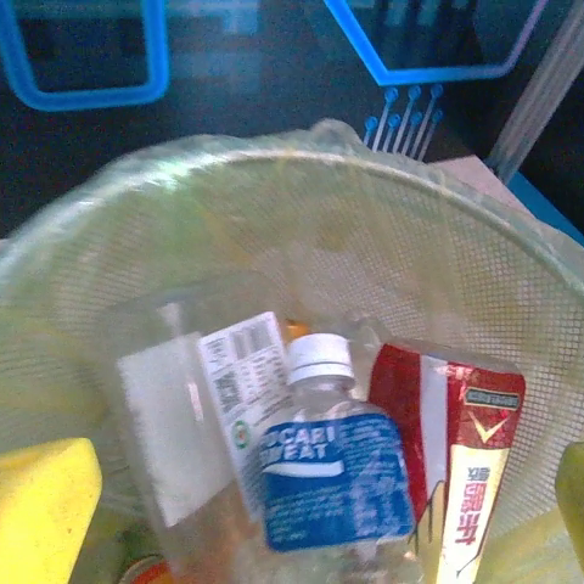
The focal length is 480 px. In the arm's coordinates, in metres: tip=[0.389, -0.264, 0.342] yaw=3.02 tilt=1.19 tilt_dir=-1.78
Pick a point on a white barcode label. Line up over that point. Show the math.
White barcode label: pixel (245, 377)
Spot straight below the gripper: (259, 576)
Gap right in the image: about -0.016 m
Gap up in the image: about 0.079 m
Image right, in the arm's axes = (cos(yaw), sin(yaw)) = (cos(3.02), sin(3.02)) = (-0.993, 0.121)
Image up, in the arm's axes = (-sin(yaw), cos(yaw)) = (-0.121, -0.993)
Move = gap right * image right + gap up * image up = -0.016 * (-0.993, 0.121) + 0.079 * (-0.121, -0.993) = (0.006, -0.080) m
Target = tip + move = (0.389, -0.264) + (0.006, -0.080) = (0.395, -0.344) m
Distance to move = sqrt(0.006^2 + (-0.080)^2) = 0.080 m
Lined up before moving (within 0.02 m)? 0.080 >= 0.02, so no
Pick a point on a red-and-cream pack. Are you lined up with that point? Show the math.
Red-and-cream pack: pixel (454, 450)
Spot straight below the gripper: (259, 576)
Gap right in the image: about 0.079 m
Gap up in the image: about 0.048 m
Image right, in the arm's axes = (cos(yaw), sin(yaw)) = (cos(3.02), sin(3.02)) = (-0.993, 0.121)
Image up, in the arm's axes = (-sin(yaw), cos(yaw)) = (-0.121, -0.993)
Move = gap right * image right + gap up * image up = 0.079 * (-0.993, 0.121) + 0.048 * (-0.121, -0.993) = (-0.084, -0.038) m
Target = tip + move = (0.389, -0.264) + (-0.084, -0.038) = (0.305, -0.302) m
Distance to move = sqrt((-0.084)^2 + (-0.038)^2) = 0.092 m
Lined up (within 0.02 m)? 0.092 >= 0.02, so no
